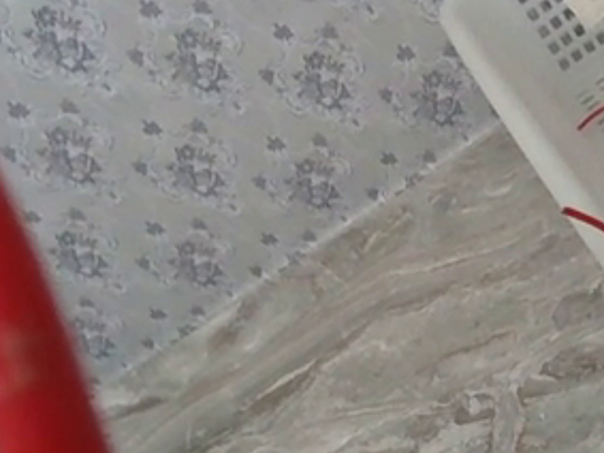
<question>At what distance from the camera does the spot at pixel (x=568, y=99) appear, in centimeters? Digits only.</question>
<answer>55.4</answer>
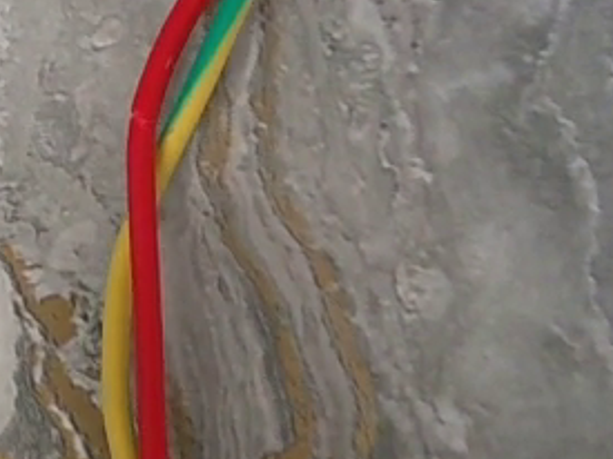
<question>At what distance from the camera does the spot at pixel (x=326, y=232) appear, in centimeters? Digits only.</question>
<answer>10.0</answer>
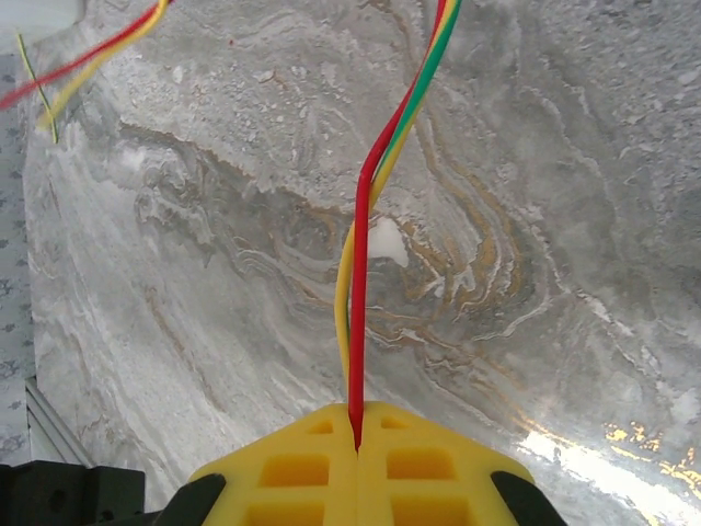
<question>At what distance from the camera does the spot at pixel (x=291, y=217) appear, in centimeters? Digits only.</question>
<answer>20.2</answer>
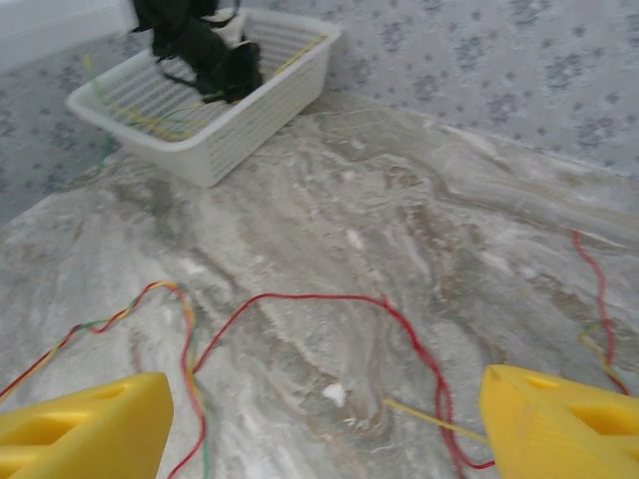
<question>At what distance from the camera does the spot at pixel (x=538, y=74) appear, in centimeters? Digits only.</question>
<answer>47.5</answer>
